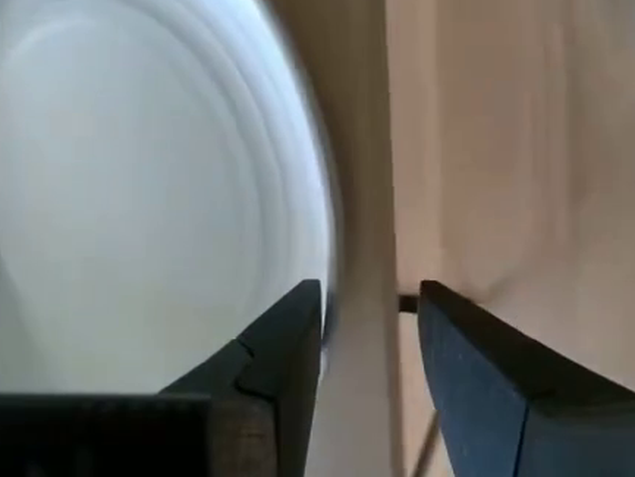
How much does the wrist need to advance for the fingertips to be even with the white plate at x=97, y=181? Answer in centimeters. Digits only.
6.0
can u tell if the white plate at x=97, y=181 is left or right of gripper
left
